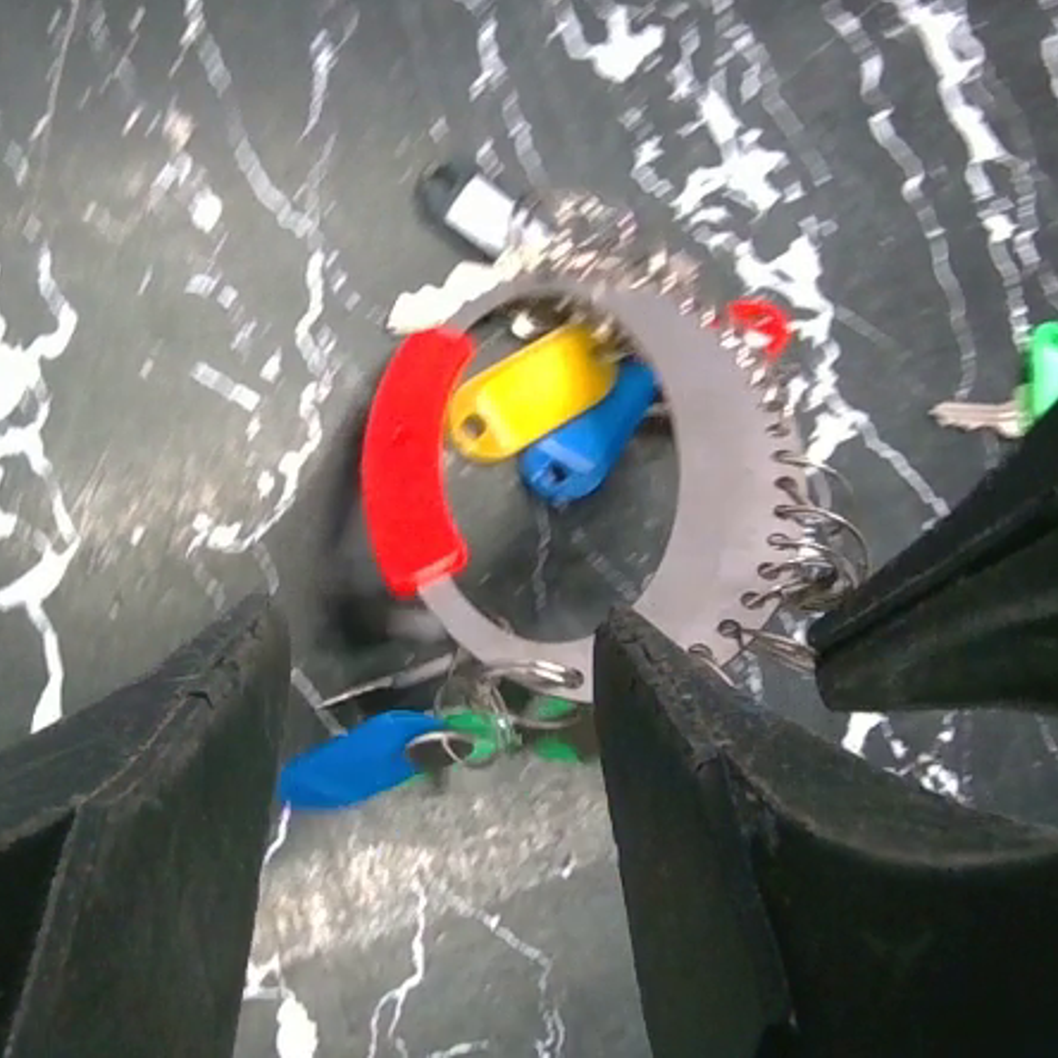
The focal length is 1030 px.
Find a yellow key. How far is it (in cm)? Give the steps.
Pixel: (544, 384)
Edge pixels: (506, 358), (550, 430)
Apparent size = √((550 − 506)² + (430 − 358)²) = 84 px
Physical size ≈ 2.1 cm
Depth = focal length × physical size / apparent size = 1030 × 2.1 / 84 = 25.8 cm
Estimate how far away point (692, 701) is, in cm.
10.0
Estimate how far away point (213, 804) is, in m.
0.101
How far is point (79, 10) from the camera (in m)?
0.252
